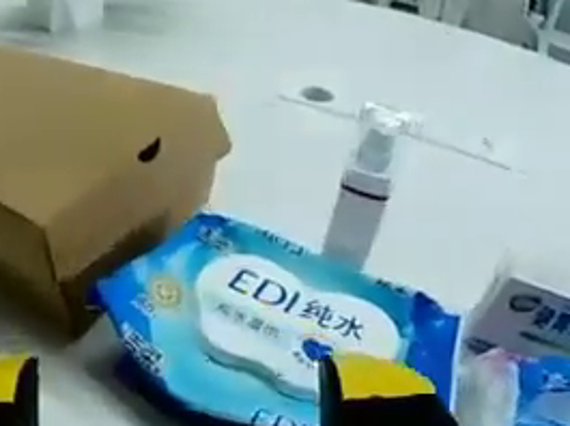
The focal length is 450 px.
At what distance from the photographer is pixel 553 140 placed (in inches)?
20.69

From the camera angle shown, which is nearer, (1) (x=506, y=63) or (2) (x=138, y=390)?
(2) (x=138, y=390)

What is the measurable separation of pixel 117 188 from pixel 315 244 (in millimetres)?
158

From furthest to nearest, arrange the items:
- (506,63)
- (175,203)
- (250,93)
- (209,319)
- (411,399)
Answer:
(506,63) > (250,93) > (175,203) > (209,319) > (411,399)

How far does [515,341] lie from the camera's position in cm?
24.7

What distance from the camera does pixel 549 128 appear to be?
556 mm

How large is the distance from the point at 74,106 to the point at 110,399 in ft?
0.58

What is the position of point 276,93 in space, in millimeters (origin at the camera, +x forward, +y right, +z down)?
(516, -8, -138)

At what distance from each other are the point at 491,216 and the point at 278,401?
282mm

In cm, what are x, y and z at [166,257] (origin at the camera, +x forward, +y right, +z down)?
(23.7, -6.3, 2.4)

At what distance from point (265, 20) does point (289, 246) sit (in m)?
0.61

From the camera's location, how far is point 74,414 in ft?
0.65

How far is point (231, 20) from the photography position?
0.74 meters

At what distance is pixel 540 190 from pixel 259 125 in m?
0.31

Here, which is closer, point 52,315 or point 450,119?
point 52,315

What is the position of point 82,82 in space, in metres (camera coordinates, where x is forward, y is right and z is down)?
(0.278, -0.136, -0.089)

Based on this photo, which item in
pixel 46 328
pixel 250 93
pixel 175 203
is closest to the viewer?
pixel 46 328

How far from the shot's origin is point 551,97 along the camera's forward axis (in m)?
0.65

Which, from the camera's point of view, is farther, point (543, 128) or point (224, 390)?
point (543, 128)

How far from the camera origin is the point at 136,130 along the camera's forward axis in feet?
0.79

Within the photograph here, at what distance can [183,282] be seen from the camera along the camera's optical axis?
23.1cm

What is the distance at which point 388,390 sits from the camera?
0.09 m

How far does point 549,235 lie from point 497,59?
0.53 metres
